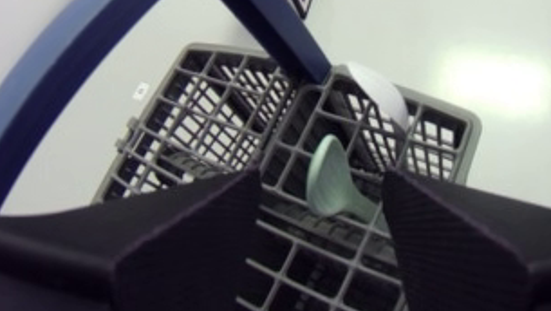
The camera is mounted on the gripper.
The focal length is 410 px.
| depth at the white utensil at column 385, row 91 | 13.8 cm |
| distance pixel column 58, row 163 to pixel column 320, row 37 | 29.7 cm |
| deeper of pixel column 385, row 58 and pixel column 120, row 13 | pixel column 385, row 58 |
